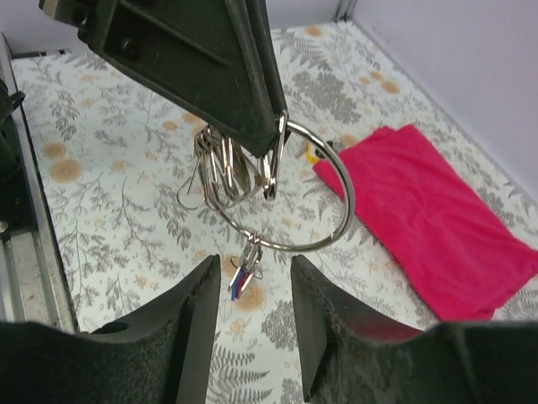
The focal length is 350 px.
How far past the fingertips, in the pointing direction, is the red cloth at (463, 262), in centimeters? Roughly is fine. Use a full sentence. The approach-axis offset between the TCP and the red cloth at (463, 262) is 18 cm.
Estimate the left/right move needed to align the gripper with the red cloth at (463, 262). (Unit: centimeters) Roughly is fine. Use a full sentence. The left/right gap between the gripper fingers and the red cloth at (463, 262) measures 28 cm right.
